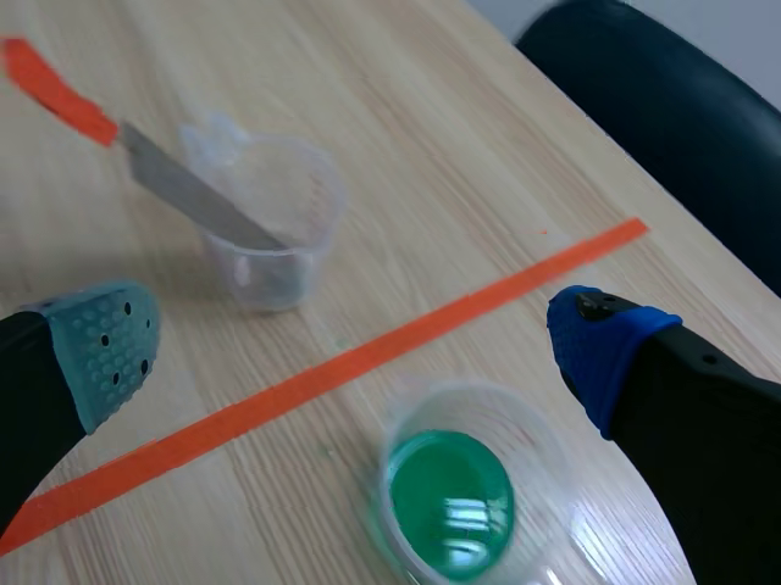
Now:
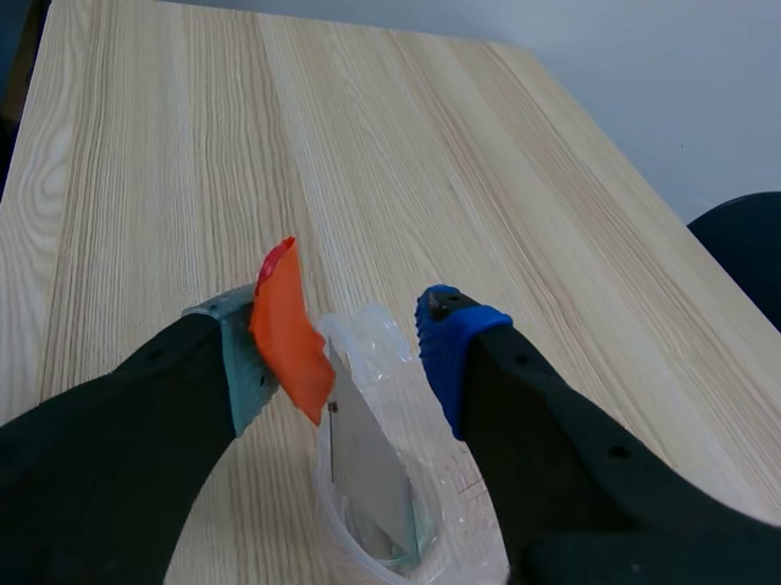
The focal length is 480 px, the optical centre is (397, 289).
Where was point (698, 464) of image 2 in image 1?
[511, 207]
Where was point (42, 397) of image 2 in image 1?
out of view
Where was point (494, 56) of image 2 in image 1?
out of view
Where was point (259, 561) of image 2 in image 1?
[187, 313]
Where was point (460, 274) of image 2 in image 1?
[311, 108]
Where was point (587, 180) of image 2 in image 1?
[420, 15]
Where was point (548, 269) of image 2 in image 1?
[387, 92]
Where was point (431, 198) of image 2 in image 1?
[278, 52]
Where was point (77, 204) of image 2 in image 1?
out of view
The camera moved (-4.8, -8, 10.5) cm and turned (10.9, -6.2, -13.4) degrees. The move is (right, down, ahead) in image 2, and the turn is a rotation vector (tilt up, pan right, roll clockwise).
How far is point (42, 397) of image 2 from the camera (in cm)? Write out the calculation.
Same point in image 1: out of view, so can't triangulate
Estimated depth ≈ 24.6 cm
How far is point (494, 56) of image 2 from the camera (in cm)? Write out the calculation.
Same point in image 1: out of view, so can't triangulate
Estimated depth ≈ 65.5 cm
